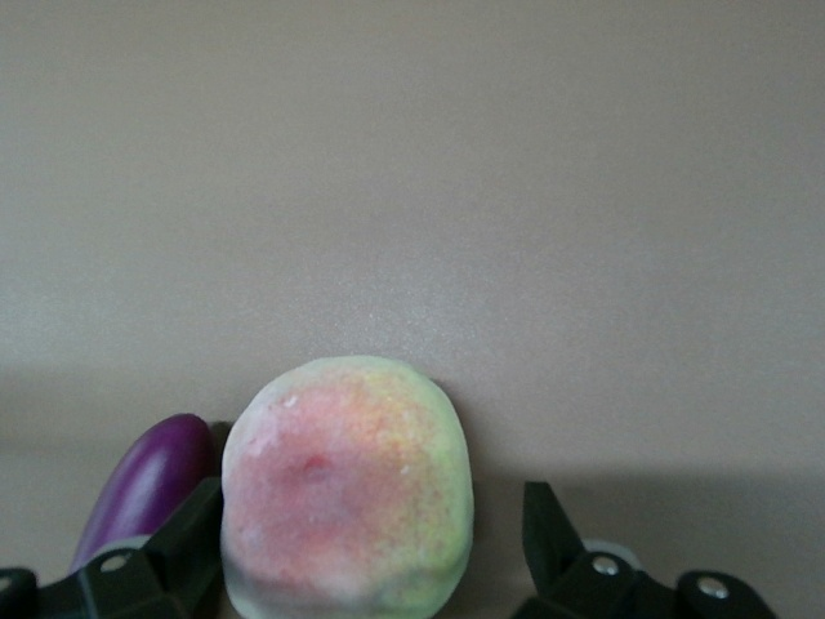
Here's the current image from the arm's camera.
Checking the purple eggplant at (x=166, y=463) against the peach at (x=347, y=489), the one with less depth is the peach.
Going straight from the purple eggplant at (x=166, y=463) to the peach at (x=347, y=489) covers 8.1 centimetres.
